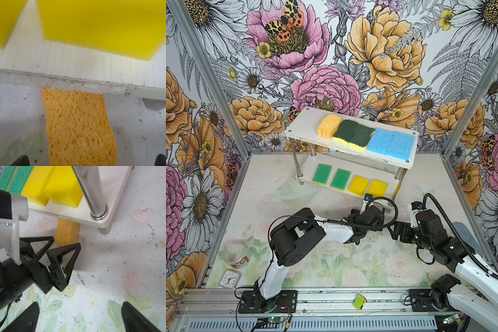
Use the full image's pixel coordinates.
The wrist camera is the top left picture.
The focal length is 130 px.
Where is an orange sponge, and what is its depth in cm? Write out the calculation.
Position in the image: (80, 130)
Endpoints: (46, 136), (111, 129)
Span in pixels = √((111 − 46)² + (136 − 129)²) = 65 px
Real span ≈ 4.7 cm
Distance = focal length × real span / span in pixels = 130 × 4.7 / 65 = 9.4 cm
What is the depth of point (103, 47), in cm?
7.9
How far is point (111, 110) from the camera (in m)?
0.14
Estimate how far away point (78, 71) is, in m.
0.07
